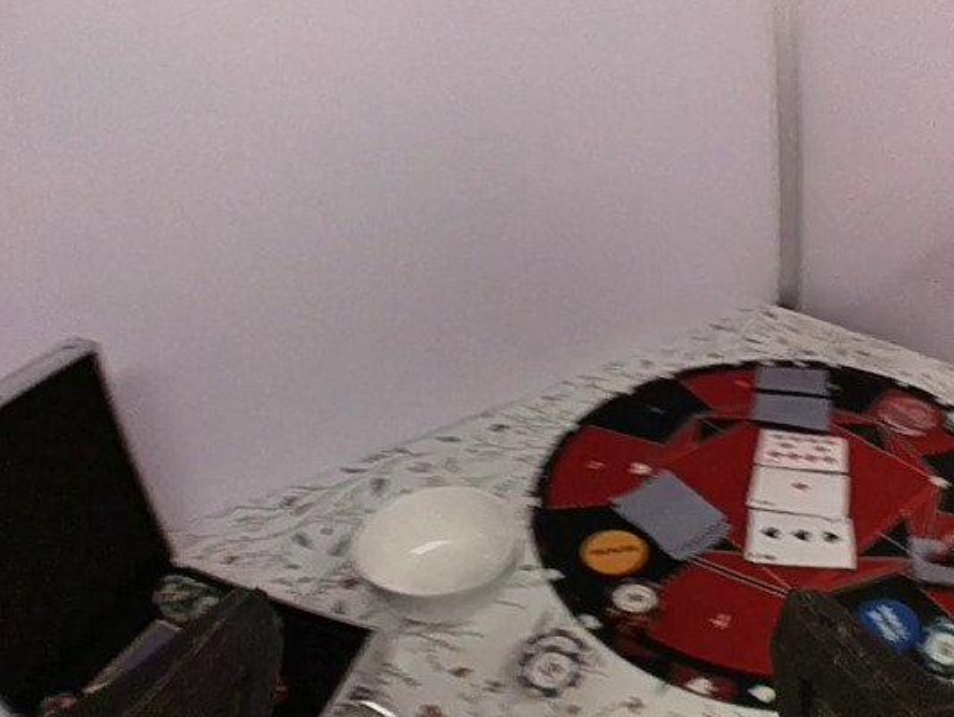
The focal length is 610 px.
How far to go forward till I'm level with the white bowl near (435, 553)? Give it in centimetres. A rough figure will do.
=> 26 cm
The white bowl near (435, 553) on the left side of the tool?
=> yes
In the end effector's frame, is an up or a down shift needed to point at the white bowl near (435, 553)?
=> down
